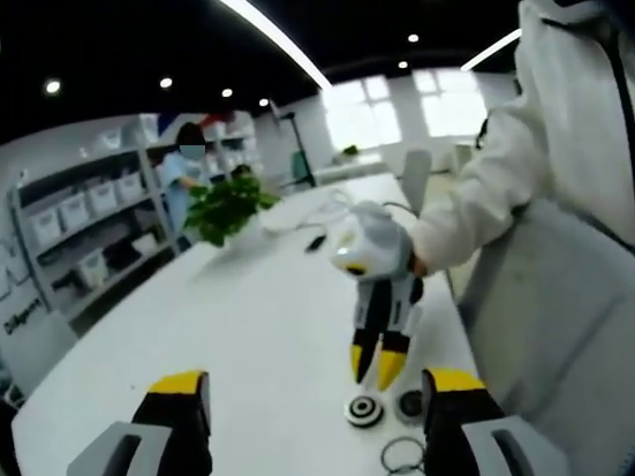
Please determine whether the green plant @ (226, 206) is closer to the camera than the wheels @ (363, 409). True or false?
False.

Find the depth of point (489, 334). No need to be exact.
Approx. 270 millimetres.

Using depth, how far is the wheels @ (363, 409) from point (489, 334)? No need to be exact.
Approx. 213 millimetres.

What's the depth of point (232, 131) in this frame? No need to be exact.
Approx. 3894 millimetres.

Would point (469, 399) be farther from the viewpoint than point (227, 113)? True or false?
False.

